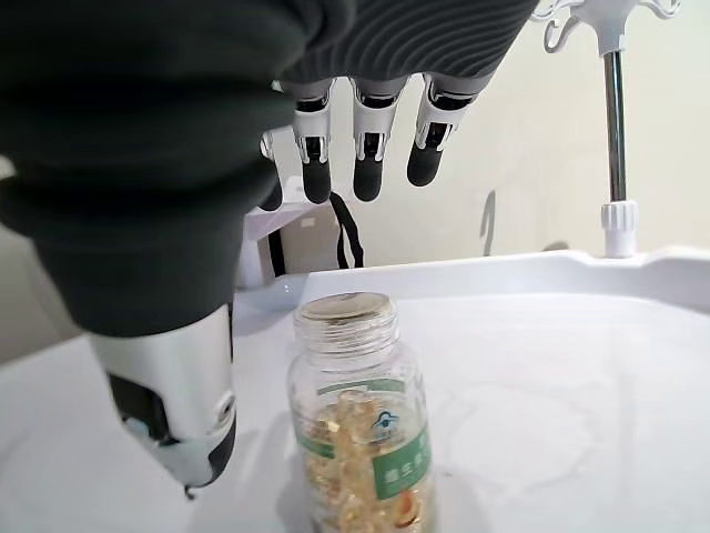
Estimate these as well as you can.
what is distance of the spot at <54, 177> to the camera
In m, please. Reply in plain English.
Along the camera's viewing axis, the spot at <54, 177> is 0.043 m out.
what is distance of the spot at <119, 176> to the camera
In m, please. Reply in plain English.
The spot at <119, 176> is at a depth of 0.043 m.
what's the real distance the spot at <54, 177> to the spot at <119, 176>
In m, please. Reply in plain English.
The distance from the spot at <54, 177> to the spot at <119, 176> is 0.008 m.
